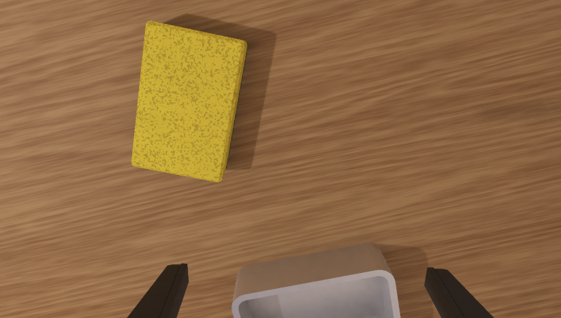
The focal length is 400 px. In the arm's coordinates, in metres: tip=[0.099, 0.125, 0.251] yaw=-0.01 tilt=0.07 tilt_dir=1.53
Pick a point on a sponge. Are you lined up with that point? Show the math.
Sponge: at (187, 101)
Where the gripper would land: (290, 140)
Error right in the picture ~ -0.068 m
Error up in the picture ~ 0.031 m
Picture right, in the arm's axes = (cos(yaw), sin(yaw)) = (cos(-0.01), sin(-0.01)) = (1.000, -0.010)
Picture up, in the arm's axes = (-sin(yaw), cos(yaw)) = (0.010, 1.000)
Move = error right * picture right + error up * picture up = -0.068 * (1.000, -0.010) + 0.031 * (0.010, 1.000) = (-0.068, 0.032) m
Goal = tip + move = (0.099, 0.125) + (-0.068, 0.032) = (0.031, 0.157) m
Distance to move = sqrt((-0.068)**2 + 0.032**2) = 0.075 m
Lined up (within 0.02 m)? 0.075 >= 0.02, so no
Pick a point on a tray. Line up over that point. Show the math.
Tray: at (315, 274)
Where the gripper would land: (290, 140)
Error right in the picture ~ 0.020 m
Error up in the picture ~ -0.094 m
Picture right, in the arm's axes = (cos(yaw), sin(yaw)) = (cos(-0.01), sin(-0.01)) = (1.000, -0.010)
Picture up, in the arm's axes = (-sin(yaw), cos(yaw)) = (0.010, 1.000)
Move = error right * picture right + error up * picture up = 0.020 * (1.000, -0.010) + (-0.094) * (0.010, 1.000) = (0.019, -0.094) m
Goal = tip + move = (0.099, 0.125) + (0.019, -0.094) = (0.118, 0.031) m
Distance to move = sqrt(0.019**2 + (-0.094)**2) = 0.096 m
Lined up to begin with (within 0.02 m)? 0.096 >= 0.02, so no
